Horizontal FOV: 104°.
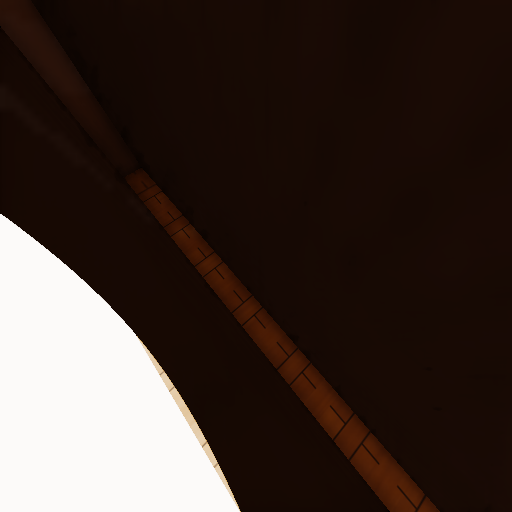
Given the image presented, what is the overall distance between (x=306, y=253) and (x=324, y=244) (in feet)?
0.12

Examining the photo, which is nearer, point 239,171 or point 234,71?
point 234,71

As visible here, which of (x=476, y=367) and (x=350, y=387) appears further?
(x=350, y=387)

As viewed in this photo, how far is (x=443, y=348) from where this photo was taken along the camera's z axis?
0.445 ft

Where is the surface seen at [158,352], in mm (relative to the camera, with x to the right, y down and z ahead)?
(-9, 8, 18)

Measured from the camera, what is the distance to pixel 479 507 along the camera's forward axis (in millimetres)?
275

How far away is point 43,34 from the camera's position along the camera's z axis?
0.56 metres

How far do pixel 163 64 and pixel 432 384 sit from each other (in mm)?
383

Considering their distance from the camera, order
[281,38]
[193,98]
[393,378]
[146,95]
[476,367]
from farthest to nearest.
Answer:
[146,95] → [393,378] → [193,98] → [476,367] → [281,38]

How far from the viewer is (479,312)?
0.10 metres

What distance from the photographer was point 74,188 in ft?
0.10

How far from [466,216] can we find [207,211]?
0.42m

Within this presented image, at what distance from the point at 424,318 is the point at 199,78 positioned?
0.798 ft

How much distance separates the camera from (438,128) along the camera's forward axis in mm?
70

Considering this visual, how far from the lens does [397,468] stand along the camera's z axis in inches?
22.07

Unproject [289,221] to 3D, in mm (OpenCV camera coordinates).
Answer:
(32, -33, 191)

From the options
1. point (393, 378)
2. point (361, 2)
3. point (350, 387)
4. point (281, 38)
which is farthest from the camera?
point (350, 387)

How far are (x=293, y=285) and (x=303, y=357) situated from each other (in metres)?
0.48

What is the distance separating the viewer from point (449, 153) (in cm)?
7.2

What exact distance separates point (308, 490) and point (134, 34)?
13.03 inches

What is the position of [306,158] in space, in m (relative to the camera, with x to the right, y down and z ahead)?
(0.032, -0.061, 0.125)

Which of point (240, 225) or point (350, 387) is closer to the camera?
point (240, 225)

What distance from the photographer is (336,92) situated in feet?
0.29
